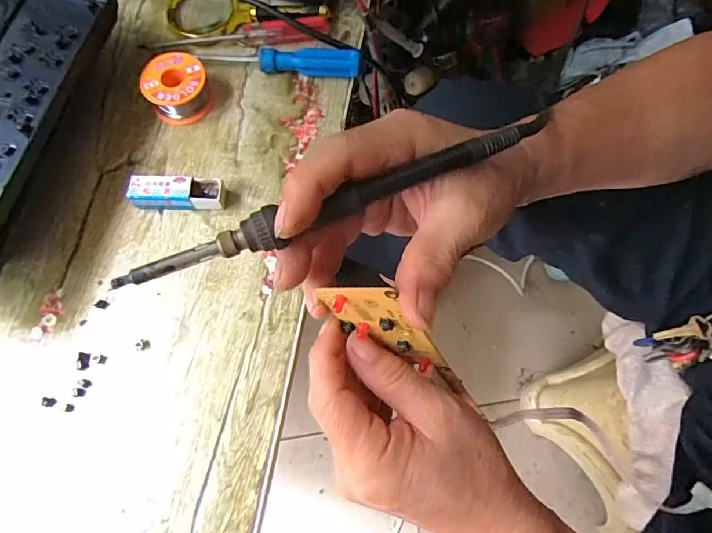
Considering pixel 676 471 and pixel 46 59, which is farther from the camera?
pixel 676 471

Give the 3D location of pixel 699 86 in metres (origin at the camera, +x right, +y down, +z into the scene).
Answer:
(0.226, -0.118, 0.304)

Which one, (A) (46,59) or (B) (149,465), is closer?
(B) (149,465)

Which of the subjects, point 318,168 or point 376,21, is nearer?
point 318,168

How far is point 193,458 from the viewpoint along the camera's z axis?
12.56 inches

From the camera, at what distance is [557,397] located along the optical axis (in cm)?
69.4

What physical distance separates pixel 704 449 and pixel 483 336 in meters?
0.432

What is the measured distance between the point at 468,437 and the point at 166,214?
28.8cm

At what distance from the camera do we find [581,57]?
875 mm

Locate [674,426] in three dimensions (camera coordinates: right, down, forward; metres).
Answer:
(0.331, 0.166, 0.481)

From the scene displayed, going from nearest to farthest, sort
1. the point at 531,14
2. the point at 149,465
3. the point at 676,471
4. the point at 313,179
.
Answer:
the point at 313,179, the point at 149,465, the point at 676,471, the point at 531,14

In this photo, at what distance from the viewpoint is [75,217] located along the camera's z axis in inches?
14.84

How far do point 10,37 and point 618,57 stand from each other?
3.090 feet

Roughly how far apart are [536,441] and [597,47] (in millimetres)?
731

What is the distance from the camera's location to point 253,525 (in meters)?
0.304

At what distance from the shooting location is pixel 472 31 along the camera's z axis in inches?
31.31

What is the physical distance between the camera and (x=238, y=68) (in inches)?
16.62

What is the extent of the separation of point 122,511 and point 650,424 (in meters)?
0.520

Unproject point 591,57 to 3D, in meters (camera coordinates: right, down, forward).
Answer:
(0.445, -0.396, 0.874)

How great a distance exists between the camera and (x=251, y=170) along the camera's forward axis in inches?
15.33

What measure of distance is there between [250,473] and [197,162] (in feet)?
0.821

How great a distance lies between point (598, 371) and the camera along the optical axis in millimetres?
674

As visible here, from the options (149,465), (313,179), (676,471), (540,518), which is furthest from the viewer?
(676,471)
